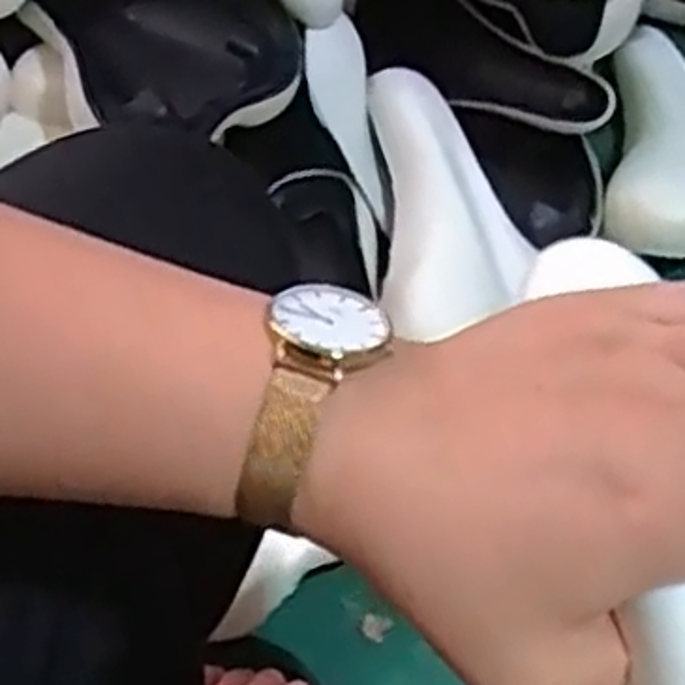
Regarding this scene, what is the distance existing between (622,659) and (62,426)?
154 mm

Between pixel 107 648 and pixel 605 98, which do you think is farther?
pixel 605 98

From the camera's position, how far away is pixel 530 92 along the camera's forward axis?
2.776 ft

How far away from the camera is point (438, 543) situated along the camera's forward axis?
0.285 metres

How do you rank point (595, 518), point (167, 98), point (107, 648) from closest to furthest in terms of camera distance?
point (595, 518) < point (107, 648) < point (167, 98)

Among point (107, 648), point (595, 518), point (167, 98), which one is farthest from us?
point (167, 98)

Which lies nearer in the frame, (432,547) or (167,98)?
(432,547)

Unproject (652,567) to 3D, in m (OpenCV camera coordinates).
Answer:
(0.073, 0.053, 0.283)

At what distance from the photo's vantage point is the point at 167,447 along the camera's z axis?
29.7 cm

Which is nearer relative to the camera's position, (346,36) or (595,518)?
(595,518)

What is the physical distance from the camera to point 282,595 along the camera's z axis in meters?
0.718

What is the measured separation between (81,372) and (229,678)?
452 mm

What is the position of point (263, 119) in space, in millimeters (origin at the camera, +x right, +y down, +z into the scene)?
(-53, -150, 790)

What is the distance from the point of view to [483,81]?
2.796ft

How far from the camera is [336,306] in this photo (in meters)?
0.307

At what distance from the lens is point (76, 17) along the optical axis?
804mm

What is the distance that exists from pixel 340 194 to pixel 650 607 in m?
0.555

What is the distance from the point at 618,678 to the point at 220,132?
54.6cm

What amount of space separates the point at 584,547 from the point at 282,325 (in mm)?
89

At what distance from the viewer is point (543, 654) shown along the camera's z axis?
289 millimetres

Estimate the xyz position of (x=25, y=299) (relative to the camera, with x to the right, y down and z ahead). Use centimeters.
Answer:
(-7.9, -1.1, 29.9)

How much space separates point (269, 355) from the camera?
0.290 m

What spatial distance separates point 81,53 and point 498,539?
24.06 inches
